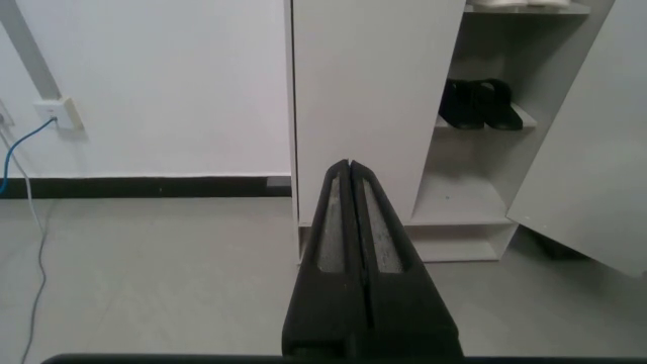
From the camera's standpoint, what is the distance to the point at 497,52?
753mm

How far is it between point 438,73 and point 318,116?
0.641 ft

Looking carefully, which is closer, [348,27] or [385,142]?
[348,27]

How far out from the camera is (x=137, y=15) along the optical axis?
675 mm

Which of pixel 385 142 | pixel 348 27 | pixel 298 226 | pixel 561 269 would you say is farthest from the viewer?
pixel 561 269

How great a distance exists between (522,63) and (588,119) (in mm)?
212

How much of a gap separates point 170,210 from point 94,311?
0.301 m

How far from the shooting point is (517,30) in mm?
709

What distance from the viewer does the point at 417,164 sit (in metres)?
0.614

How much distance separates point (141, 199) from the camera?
946mm

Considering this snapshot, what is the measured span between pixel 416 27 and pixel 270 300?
23.47 inches

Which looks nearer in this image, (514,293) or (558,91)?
(558,91)

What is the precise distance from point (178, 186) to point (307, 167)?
1.651 ft

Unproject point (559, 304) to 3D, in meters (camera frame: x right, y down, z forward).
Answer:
(0.534, 0.267, 0.740)

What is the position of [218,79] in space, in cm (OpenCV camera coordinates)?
(-23.8, -24.6, 76.1)

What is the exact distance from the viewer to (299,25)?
447 mm

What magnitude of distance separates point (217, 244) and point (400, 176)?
492 mm

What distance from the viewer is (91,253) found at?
817 millimetres

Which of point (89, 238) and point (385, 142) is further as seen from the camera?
point (89, 238)

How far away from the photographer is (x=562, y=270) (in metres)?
0.812

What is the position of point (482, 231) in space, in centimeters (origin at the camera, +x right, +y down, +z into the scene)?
(41.1, 11.5, 84.8)

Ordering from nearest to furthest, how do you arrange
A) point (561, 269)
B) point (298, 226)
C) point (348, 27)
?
1. point (348, 27)
2. point (298, 226)
3. point (561, 269)

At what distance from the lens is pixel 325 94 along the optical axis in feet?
1.676
